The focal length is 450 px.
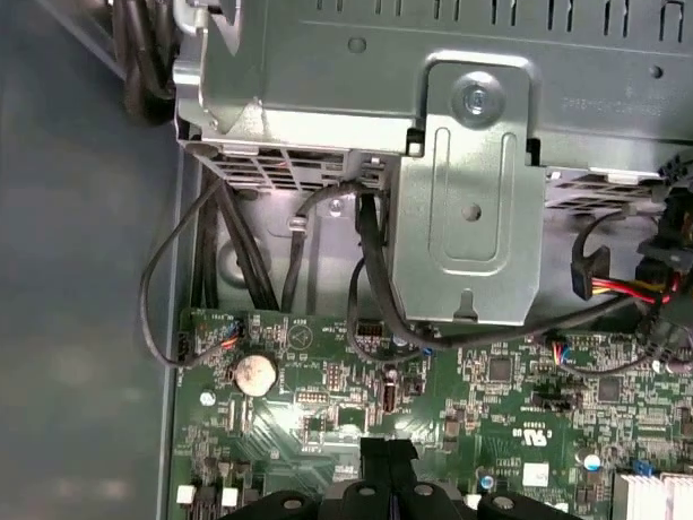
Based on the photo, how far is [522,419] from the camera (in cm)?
22.5

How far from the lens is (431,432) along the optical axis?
224 millimetres

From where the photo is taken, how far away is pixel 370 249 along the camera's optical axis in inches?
6.00

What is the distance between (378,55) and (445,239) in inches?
2.50

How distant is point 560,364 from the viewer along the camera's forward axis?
0.683ft

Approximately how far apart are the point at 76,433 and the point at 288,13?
151mm

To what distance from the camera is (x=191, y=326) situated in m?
0.222

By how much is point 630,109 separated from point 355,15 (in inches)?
3.78

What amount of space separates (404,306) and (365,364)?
91 millimetres

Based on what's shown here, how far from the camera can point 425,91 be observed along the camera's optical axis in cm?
14.6

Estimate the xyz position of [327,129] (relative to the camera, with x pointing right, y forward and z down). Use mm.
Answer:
(-6, 146, -42)

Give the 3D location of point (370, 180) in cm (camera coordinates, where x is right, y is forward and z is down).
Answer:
(0.9, 17.7, -3.1)

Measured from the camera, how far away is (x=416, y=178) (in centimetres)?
14.4

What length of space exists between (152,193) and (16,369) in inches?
3.67

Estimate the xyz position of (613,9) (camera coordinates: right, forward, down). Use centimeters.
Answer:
(8.8, 14.6, -8.3)

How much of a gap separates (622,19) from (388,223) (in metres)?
0.102

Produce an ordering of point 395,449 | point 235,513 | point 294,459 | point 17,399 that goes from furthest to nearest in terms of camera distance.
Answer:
point 294,459 > point 395,449 > point 17,399 > point 235,513

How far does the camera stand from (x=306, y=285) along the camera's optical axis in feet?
0.783

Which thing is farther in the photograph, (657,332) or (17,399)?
(657,332)

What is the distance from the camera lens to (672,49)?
14.7 centimetres

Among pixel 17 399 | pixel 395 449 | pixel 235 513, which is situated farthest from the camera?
pixel 395 449

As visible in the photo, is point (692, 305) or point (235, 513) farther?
point (692, 305)

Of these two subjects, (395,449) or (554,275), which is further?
(554,275)
